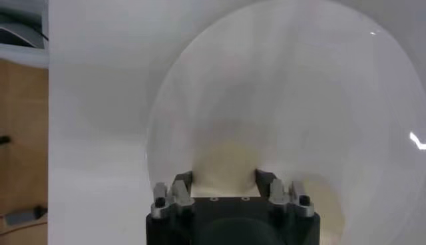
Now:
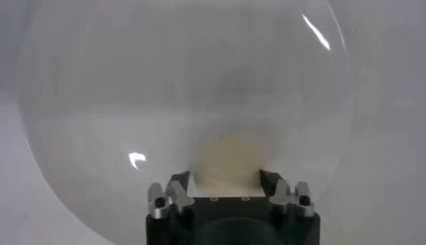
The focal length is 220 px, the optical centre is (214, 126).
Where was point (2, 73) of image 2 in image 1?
[131, 113]
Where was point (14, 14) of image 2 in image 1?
[148, 66]
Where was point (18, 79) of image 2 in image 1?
[141, 118]
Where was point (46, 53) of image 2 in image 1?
[172, 102]
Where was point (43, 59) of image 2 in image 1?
[169, 106]
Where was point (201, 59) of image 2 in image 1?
[293, 113]
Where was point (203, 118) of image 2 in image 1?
[287, 164]
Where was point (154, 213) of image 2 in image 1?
on the gripper
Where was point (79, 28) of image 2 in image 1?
[200, 82]
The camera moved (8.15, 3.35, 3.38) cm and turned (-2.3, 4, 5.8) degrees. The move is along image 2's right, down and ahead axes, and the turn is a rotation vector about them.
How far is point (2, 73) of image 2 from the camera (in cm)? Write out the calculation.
Same point in image 1: (131, 113)
Lens distortion: small
Without the rotation = (131, 113) rotated by (2.3, -4, -5.8) degrees = (111, 113)
Parallax in x = 111 - 2 = 109 px
Pixels from centre = 111 - 214 = -103 px
Depth = (focal length * move right - pixels from centre * move ahead) / parallax = (220 * 8.15 - (-103) * 3.38) / 109 = (1793 - (-348.14)) / 109 = 2141.14 / 109 = 19.6 cm
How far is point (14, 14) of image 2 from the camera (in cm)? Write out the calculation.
Same point in image 1: (148, 66)
Lens distortion: small
Without the rotation = (148, 66) rotated by (2.3, -4, -5.8) degrees = (124, 63)
Parallax in x = 124 - 14 = 110 px
Pixels from centre = 124 - 214 = -90 px
Depth = (focal length * move right - pixels from centre * move ahead) / parallax = (220 * 8.15 - (-90) * 3.38) / 110 = (1793 - (-304.2)) / 110 = 2097.2 / 110 = 19.1 cm
